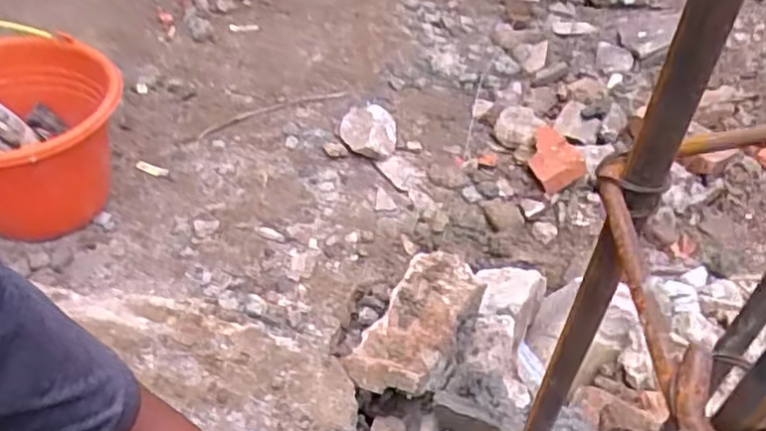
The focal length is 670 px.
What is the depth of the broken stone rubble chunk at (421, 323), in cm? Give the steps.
Edges: (461, 258), (367, 390)
Physical span ≈ 21.3 cm
Span in the image = √((461 - 367)² + (390 - 258)²) = 162 px
Distance from the camera = focal length × physical span / span in the image = 670 × 21.3 / 162 = 88.1 cm
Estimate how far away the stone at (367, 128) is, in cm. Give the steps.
Edges: (338, 132), (397, 132)
Physical span ≈ 10.1 cm
Span in the image = 397 - 338 = 59 px
Distance from the camera = focal length × physical span / span in the image = 670 × 10.1 / 59 = 114.7 cm
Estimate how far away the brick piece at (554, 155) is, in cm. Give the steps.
Edges: (538, 128), (574, 182)
Physical span ≈ 11.1 cm
Span in the image = √((574 - 538)² + (182 - 128)²) = 65 px
Distance from the camera = focal length × physical span / span in the image = 670 × 11.1 / 65 = 114.4 cm
